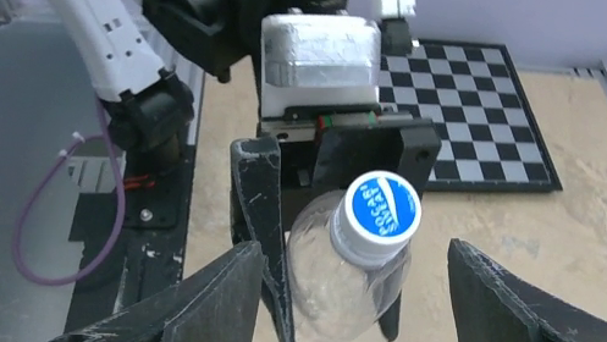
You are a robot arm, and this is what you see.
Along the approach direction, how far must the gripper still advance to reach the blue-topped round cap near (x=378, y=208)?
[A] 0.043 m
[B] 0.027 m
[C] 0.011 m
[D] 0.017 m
[B]
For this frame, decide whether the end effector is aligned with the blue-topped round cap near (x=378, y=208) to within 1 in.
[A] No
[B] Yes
[B]
